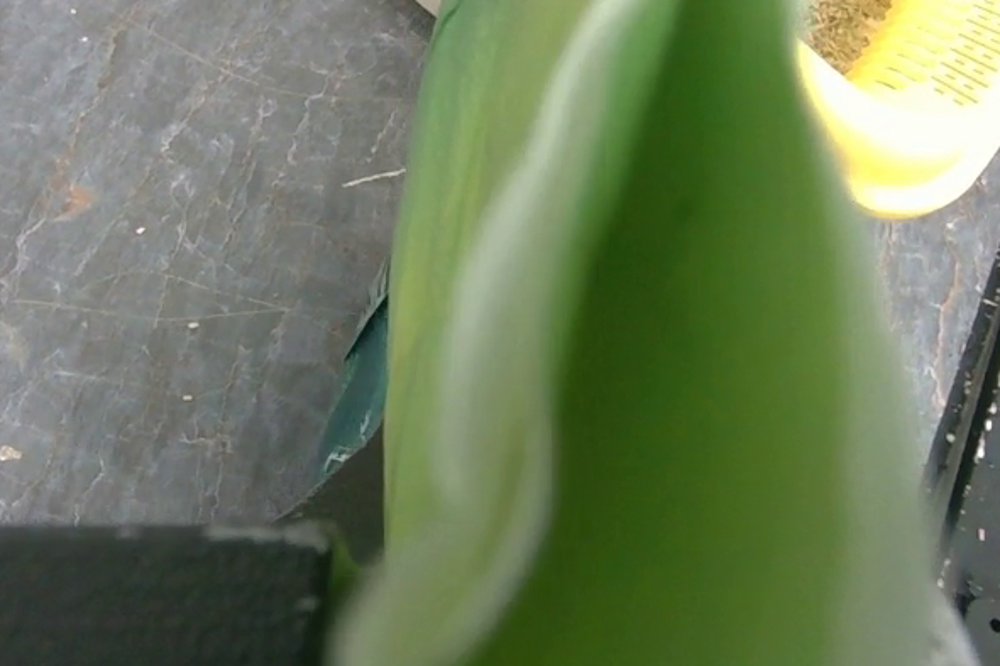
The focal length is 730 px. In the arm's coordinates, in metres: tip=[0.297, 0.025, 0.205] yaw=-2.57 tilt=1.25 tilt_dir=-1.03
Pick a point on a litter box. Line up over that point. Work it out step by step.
Litter box: pixel (921, 97)
Spot straight below the gripper: (394, 503)
Gap right in the picture ≈ 0.241 m
Gap up in the picture ≈ 0.178 m
Picture right, in the arm's axes = (cos(yaw), sin(yaw)) = (cos(-2.57), sin(-2.57)) = (-0.841, -0.541)
Picture up, in the arm's axes = (-sin(yaw), cos(yaw)) = (0.541, -0.841)
Move = gap right * picture right + gap up * picture up = 0.241 * (-0.841, -0.541) + 0.178 * (0.541, -0.841) = (-0.106, -0.280) m
New position = tip + move = (0.297, 0.025) + (-0.106, -0.280) = (0.191, -0.255) m
Length of the move = sqrt((-0.106)^2 + (-0.280)^2) = 0.299 m
Lined up before the move (within 0.02 m)? 0.299 >= 0.02, so no
